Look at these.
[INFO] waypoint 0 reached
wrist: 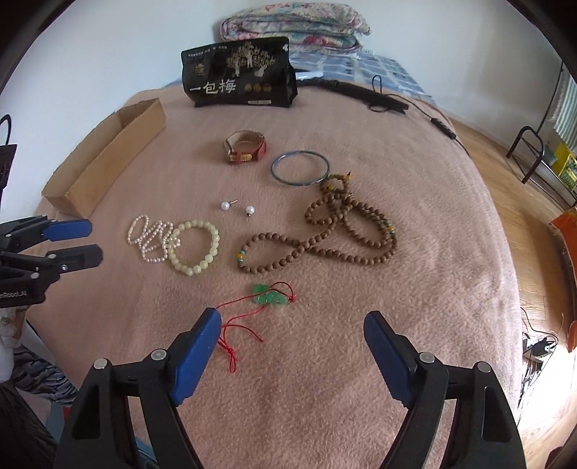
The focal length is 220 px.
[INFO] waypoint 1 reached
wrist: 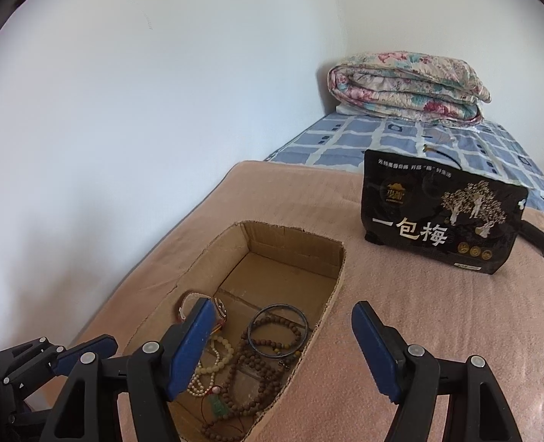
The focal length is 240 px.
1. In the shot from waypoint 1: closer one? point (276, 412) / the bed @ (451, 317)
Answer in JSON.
{"value": "point (276, 412)"}
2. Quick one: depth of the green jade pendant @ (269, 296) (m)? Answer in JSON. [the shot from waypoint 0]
{"value_m": 0.18}
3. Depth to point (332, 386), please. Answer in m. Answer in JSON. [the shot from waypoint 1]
{"value_m": 0.19}
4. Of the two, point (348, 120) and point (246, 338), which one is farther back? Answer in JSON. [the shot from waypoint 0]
{"value": "point (348, 120)"}
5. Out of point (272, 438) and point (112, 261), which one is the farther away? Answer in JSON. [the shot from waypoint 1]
{"value": "point (112, 261)"}
